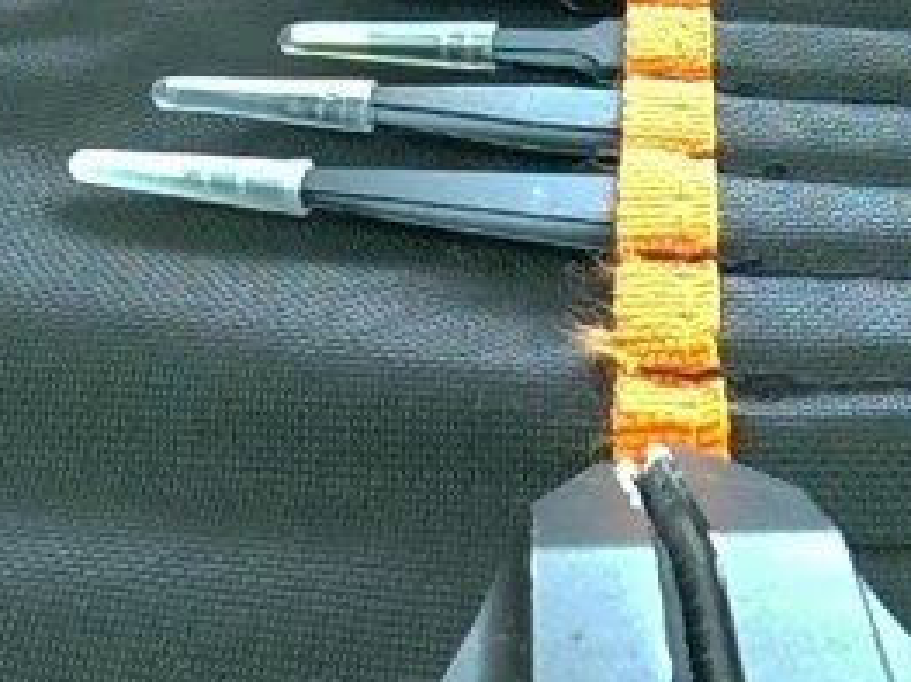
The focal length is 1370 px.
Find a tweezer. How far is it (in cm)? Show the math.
Position in the image: (559, 209)
Edges: (107, 188), (612, 213)
Size in the image = √((612 - 107)² + (213 - 188)²) = 506 px
True size ≈ 5.5 cm
Depth = focal length · true size / size in the image = 1370 · 5.5 / 506 = 14.9 cm
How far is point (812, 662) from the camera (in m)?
0.070
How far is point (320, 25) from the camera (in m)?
0.166
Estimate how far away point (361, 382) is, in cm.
12.5
